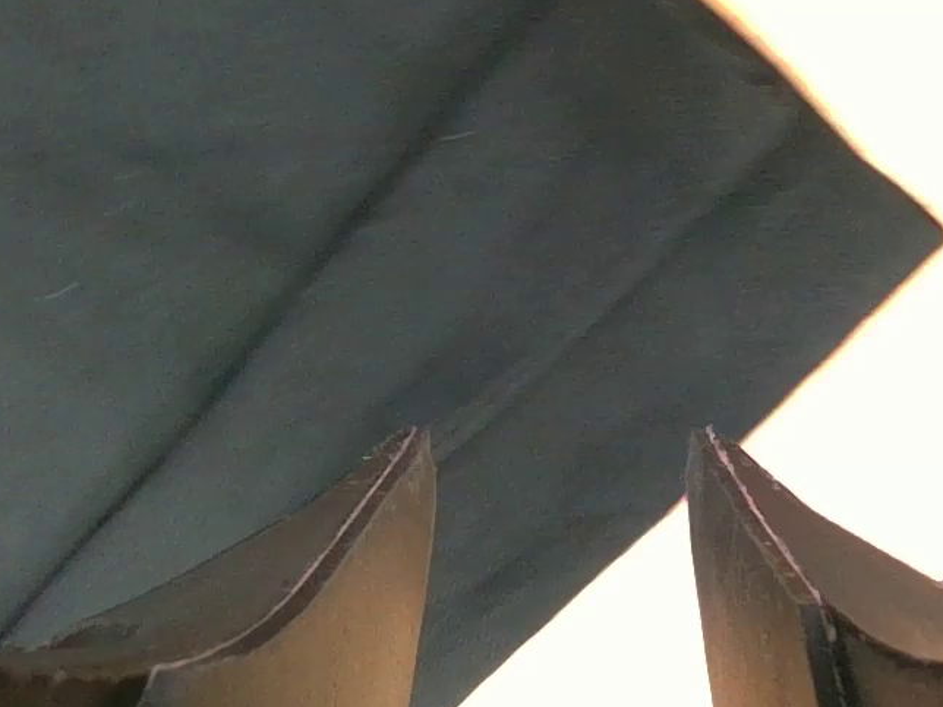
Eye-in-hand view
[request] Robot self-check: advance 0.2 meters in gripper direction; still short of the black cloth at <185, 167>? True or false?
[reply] False.
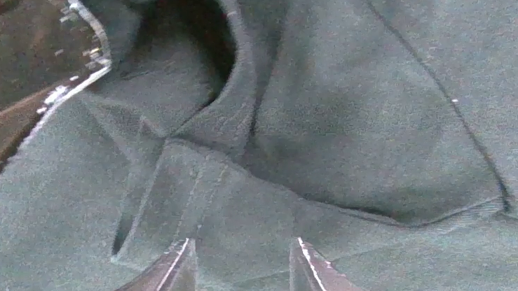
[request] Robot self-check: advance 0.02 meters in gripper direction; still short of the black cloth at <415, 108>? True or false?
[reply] True.
